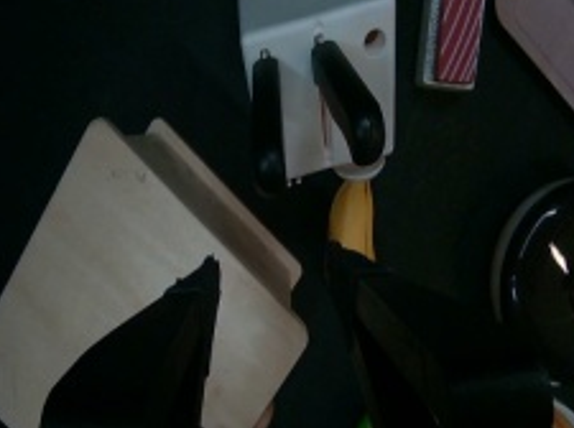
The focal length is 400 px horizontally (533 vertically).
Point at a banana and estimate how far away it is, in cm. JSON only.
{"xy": [353, 207], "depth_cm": 29.5}
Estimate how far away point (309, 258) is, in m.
0.328
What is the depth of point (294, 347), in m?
0.220
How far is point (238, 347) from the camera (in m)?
0.222
